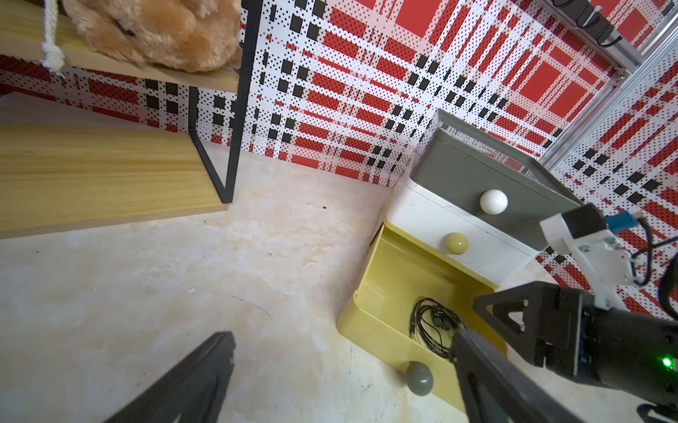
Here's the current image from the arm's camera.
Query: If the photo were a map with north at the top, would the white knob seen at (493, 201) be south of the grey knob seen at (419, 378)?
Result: no
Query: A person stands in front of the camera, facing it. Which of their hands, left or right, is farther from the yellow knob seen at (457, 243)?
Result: right
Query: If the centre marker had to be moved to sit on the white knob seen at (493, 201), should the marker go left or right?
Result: right
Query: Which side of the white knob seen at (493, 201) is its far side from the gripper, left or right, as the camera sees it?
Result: right
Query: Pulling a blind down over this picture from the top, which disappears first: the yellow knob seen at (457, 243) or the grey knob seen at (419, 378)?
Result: the yellow knob
